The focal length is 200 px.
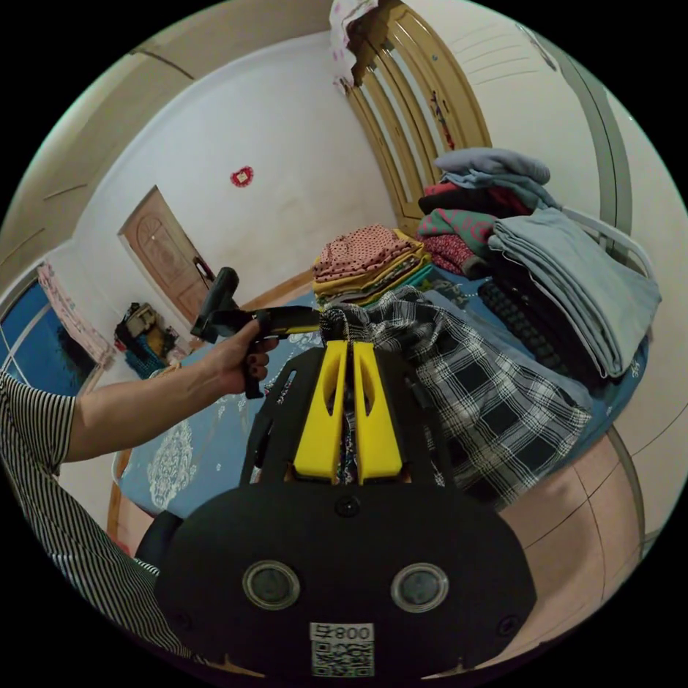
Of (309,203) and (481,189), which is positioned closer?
(481,189)

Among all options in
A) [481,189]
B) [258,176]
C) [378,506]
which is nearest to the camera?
[378,506]

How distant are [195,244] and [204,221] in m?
0.45

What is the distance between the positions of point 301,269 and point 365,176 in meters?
1.98

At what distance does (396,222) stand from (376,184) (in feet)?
2.60

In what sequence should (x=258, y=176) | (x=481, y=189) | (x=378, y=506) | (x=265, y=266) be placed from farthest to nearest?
(x=265, y=266), (x=258, y=176), (x=481, y=189), (x=378, y=506)

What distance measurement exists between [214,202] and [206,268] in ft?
3.85

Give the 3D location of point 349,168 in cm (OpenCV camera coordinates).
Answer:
(7.4, -281.7, 259.0)

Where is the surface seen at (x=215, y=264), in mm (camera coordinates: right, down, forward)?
(-2292, -1422, 3087)

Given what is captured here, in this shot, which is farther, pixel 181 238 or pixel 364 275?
pixel 181 238

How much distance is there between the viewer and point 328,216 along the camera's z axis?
304.4 centimetres

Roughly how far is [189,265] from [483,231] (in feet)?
13.99

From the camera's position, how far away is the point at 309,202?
9.305 feet

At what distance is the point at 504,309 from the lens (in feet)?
2.15

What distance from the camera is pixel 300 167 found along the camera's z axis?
2447mm

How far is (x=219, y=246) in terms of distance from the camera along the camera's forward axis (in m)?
2.92

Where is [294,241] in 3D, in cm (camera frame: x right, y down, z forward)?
(-84.9, -175.5, 319.5)

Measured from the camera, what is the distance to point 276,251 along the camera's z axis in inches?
127.32

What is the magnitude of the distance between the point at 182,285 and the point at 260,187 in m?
2.34

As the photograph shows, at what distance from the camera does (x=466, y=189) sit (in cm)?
70.6

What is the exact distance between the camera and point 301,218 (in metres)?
2.98

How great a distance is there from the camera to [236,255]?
310.1cm

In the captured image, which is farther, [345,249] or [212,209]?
[212,209]
